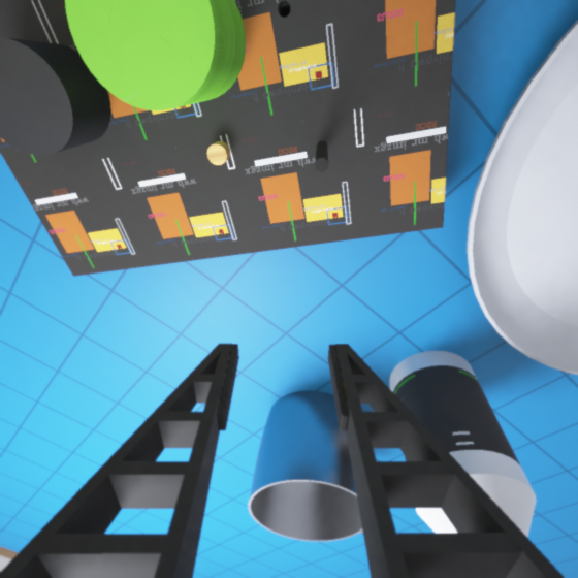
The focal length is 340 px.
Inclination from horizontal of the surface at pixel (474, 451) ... 89°
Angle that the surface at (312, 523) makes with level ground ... 90°
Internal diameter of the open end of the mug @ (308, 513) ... 8.4 cm
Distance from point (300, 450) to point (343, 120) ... 20.5 cm
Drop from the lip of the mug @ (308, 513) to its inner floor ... 7.5 cm
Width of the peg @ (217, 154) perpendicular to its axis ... 0.9 cm
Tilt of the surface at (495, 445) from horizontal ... 90°
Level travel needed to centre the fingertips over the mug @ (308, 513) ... 18.1 cm
